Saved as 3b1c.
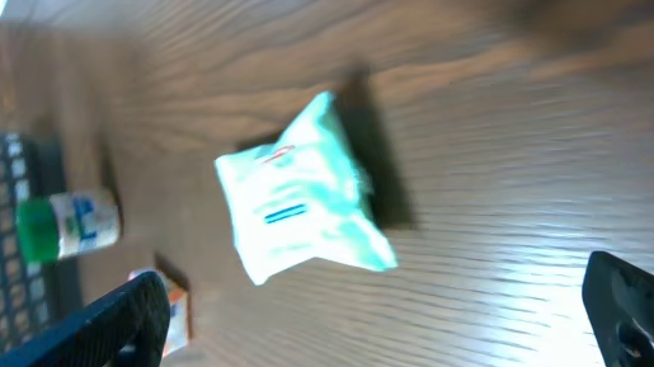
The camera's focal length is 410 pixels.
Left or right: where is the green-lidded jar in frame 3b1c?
left
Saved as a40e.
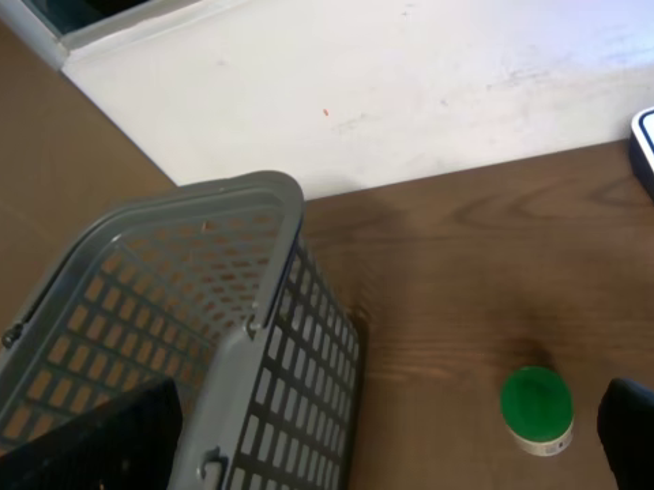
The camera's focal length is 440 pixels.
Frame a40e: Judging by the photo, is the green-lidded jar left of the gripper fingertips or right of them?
right
